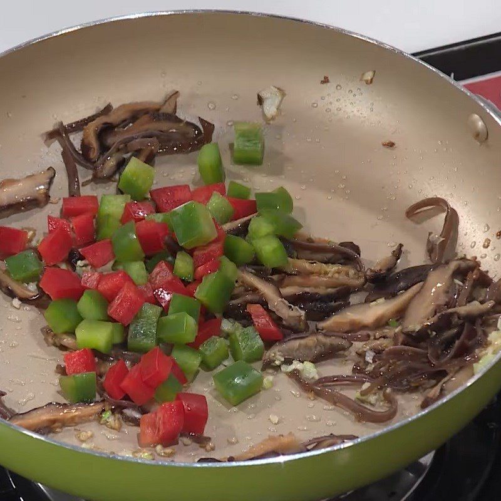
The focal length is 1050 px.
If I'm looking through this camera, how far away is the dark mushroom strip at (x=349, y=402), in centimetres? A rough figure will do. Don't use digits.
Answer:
Forty-one centimetres.
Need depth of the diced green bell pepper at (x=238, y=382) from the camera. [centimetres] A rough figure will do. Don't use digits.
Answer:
Forty-one centimetres.
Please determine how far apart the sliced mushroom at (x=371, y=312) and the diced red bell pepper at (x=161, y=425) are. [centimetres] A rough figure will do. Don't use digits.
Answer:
Ten centimetres.
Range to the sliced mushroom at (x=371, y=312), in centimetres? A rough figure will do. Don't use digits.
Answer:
Forty-four centimetres.
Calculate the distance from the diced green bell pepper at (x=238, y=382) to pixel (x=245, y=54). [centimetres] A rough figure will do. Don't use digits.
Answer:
Eighteen centimetres.
